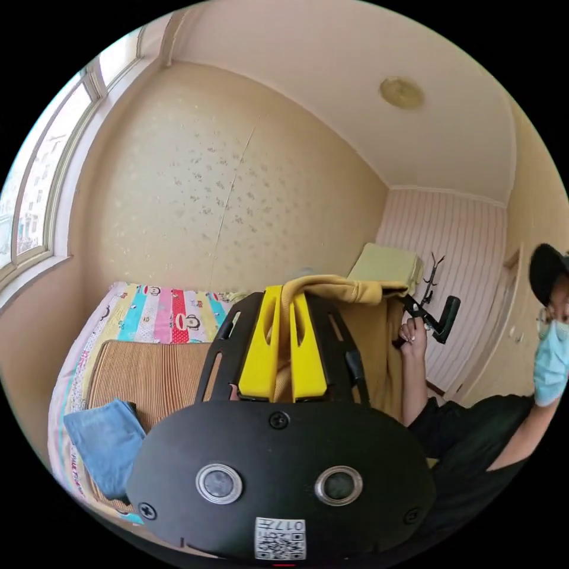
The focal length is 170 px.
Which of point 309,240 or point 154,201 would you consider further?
point 309,240

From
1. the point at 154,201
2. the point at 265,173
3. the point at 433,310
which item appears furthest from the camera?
the point at 433,310

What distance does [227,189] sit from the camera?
1200mm

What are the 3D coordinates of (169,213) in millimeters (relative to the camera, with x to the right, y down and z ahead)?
(-922, -597, 1036)

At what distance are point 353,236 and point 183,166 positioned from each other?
84.19 inches

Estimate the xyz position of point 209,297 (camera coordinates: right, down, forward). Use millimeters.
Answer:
(-661, 61, 1337)

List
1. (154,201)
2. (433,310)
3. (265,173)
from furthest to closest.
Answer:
(433,310) > (265,173) > (154,201)

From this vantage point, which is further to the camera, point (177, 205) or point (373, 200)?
point (373, 200)

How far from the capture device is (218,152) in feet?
3.356

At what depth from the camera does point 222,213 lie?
125.6cm

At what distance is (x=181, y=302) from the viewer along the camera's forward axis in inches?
43.48

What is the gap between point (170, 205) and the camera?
3.343 ft

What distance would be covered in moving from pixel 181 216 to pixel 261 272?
0.899 m

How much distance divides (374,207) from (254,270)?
2089mm

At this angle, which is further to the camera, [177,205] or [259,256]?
[259,256]

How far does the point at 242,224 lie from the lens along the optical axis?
1381mm

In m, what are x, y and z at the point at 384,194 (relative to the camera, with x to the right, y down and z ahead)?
(1.636, -1.590, 2.242)

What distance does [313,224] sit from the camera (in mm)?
1758

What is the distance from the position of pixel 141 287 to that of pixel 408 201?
11.767 ft

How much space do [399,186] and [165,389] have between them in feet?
11.726

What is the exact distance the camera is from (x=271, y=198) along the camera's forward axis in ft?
4.660

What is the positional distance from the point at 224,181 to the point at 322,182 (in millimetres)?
1056

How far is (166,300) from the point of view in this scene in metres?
1.045
